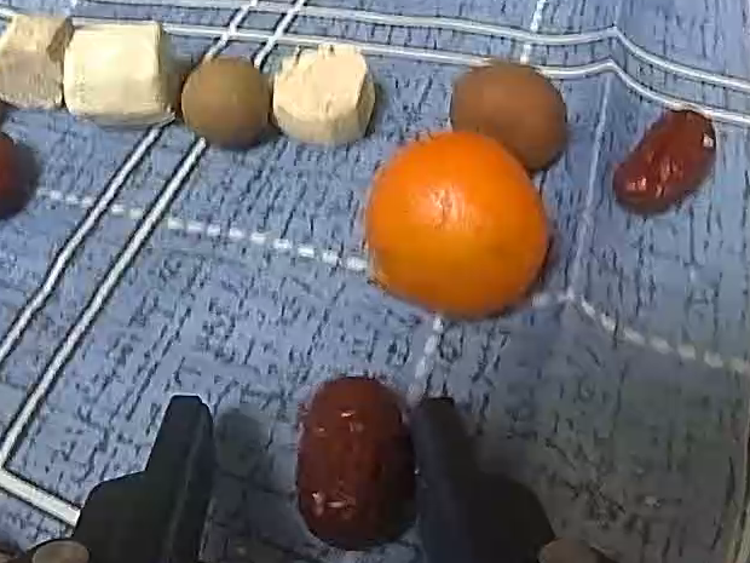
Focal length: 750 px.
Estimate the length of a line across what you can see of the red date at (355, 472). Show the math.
True span: about 2.9 cm
Edge pixels: (355, 375), (355, 551)
Span in pixels = 551 - 375 = 176 px
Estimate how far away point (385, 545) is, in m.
0.12
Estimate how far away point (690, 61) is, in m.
0.18
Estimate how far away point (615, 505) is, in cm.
11.2
